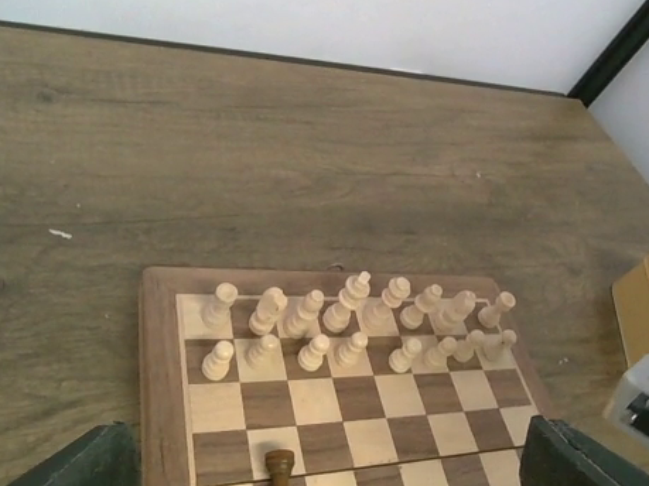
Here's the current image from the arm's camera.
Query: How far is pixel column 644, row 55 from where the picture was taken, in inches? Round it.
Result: Pixel column 644, row 55 sits about 32 inches away.
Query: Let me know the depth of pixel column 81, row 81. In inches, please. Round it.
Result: Depth: 19 inches.
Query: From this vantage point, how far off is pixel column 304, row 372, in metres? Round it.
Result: Pixel column 304, row 372 sits about 0.35 metres away.
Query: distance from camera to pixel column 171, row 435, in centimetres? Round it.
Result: 30 centimetres from the camera.
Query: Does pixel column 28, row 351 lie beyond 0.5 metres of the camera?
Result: nope
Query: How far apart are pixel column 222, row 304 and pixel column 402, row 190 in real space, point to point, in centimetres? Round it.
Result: Best guess: 27 centimetres.
